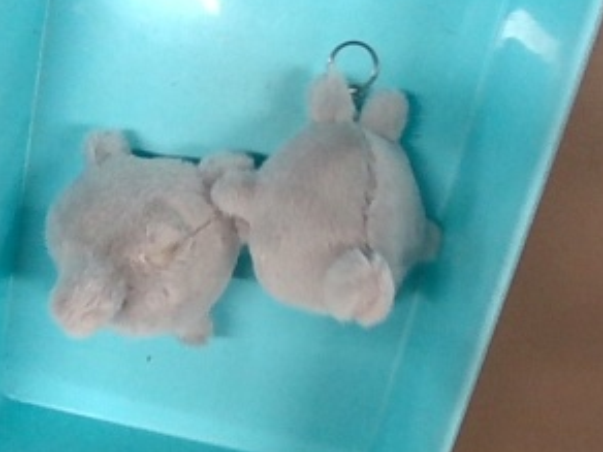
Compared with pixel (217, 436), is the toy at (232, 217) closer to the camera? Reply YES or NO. YES.
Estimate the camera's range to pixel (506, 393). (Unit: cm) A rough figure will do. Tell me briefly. From where the picture was taken, pixel (506, 393) is about 46 cm away.
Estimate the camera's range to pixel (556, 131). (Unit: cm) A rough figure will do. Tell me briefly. Relative to the camera, pixel (556, 131) sits at a depth of 32 cm.
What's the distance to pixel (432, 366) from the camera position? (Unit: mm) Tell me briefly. Pixel (432, 366) is at a depth of 391 mm.
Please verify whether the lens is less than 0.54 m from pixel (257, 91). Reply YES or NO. YES.
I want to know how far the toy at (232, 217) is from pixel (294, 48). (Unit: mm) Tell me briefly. The Euclidean distance from the toy at (232, 217) to pixel (294, 48) measures 91 mm.
